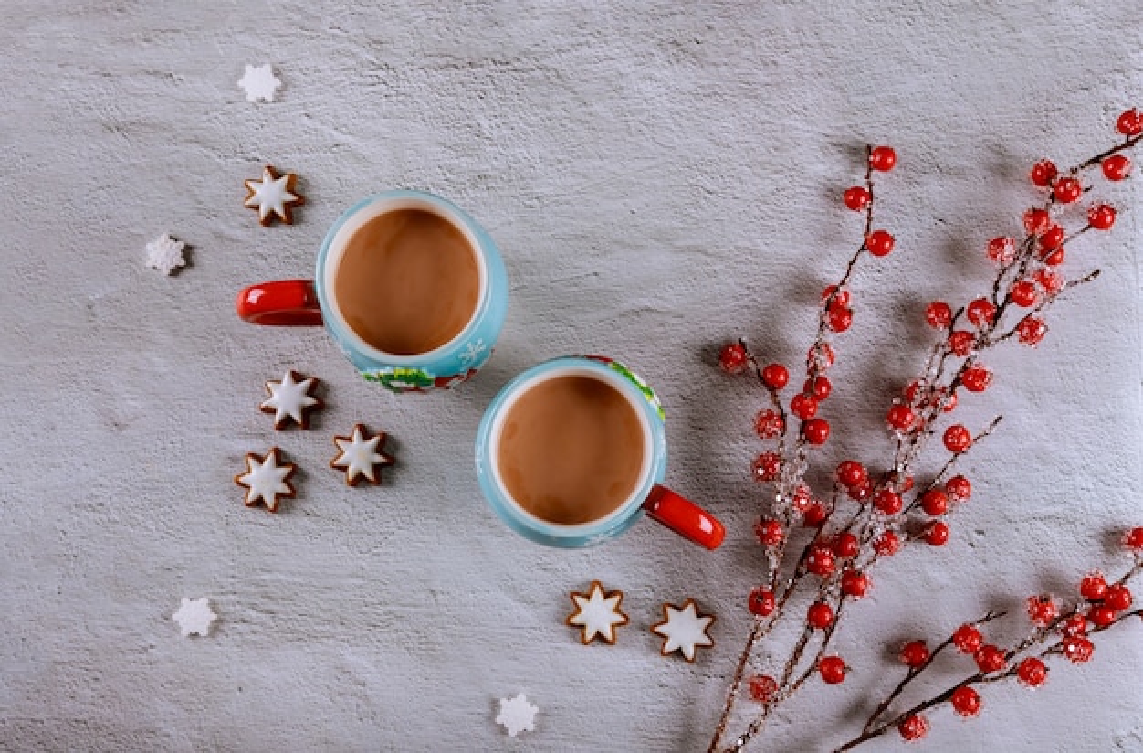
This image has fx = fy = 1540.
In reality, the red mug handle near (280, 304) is 22mm wide.
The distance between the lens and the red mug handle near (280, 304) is 727mm.
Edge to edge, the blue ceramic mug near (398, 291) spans 98mm.
